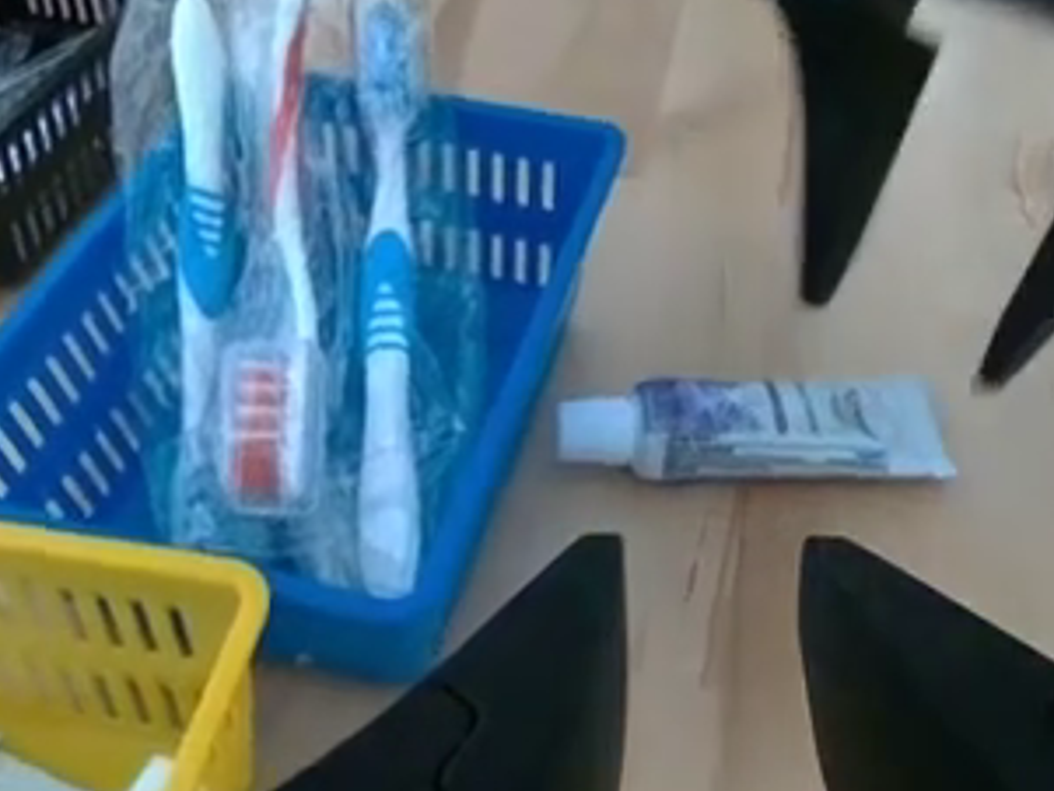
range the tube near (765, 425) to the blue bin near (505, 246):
94 mm.
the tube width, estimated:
25 mm.
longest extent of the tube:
101 mm.
